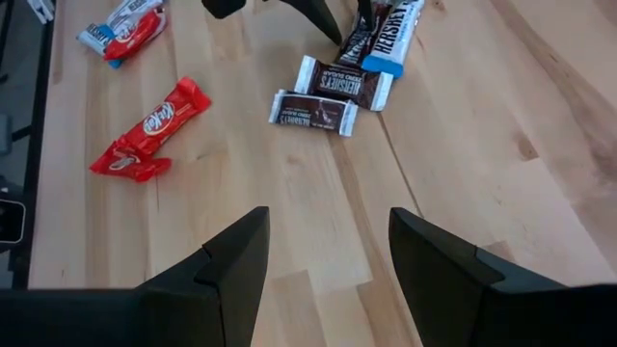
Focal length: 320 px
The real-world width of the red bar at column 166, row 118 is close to 2.7 cm.
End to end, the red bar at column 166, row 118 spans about 8.0 cm.
